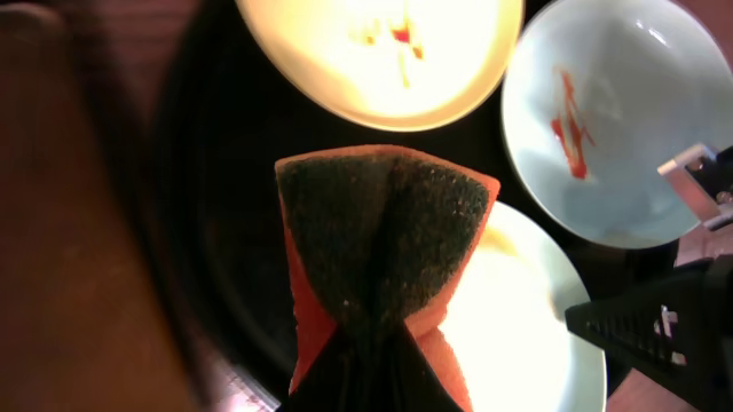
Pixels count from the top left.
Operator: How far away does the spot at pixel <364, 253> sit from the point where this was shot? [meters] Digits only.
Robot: 0.081
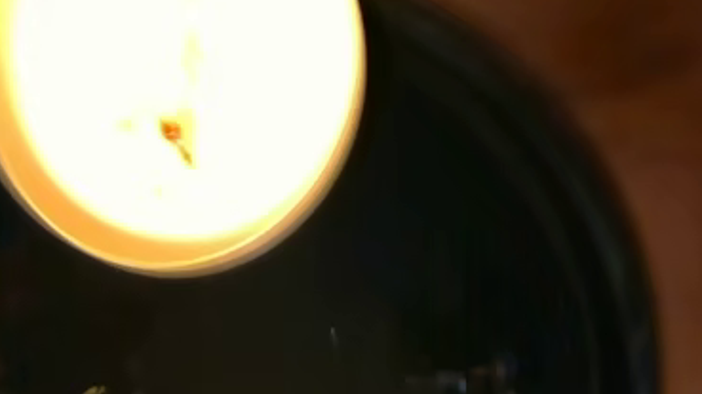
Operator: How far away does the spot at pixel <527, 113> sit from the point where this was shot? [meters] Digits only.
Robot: 0.260
